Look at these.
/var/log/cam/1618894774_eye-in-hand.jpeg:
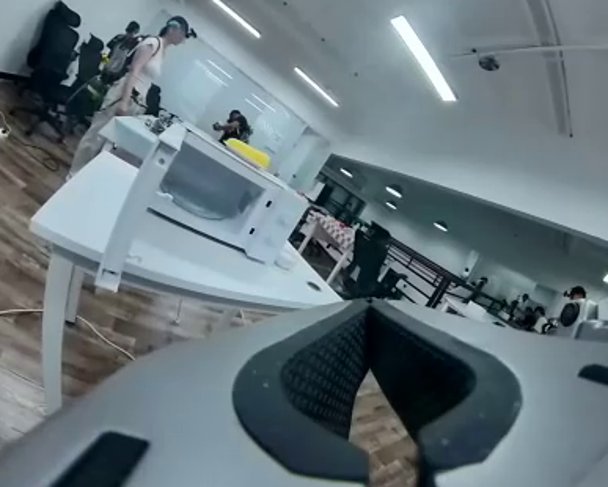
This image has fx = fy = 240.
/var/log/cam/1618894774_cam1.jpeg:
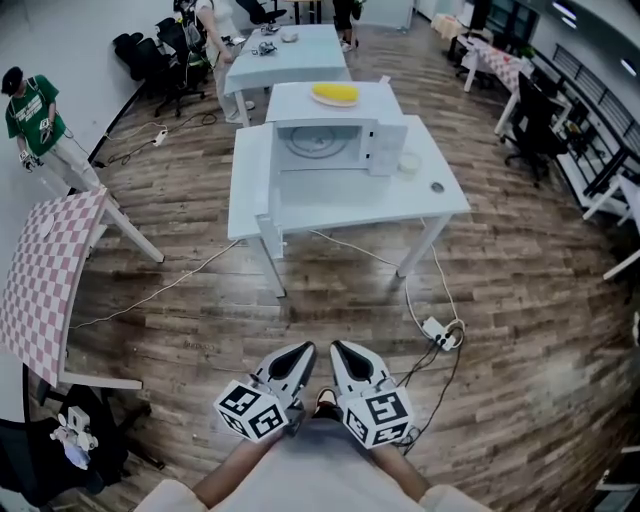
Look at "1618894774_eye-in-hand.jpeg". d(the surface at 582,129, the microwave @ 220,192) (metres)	3.92
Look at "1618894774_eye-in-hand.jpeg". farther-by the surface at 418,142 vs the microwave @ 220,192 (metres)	2.82
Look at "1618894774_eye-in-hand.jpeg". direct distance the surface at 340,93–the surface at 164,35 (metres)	4.90
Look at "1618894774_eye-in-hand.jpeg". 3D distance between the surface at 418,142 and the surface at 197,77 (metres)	4.93
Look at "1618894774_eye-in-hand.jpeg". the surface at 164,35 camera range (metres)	1.39
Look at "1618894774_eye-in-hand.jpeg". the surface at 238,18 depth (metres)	3.17
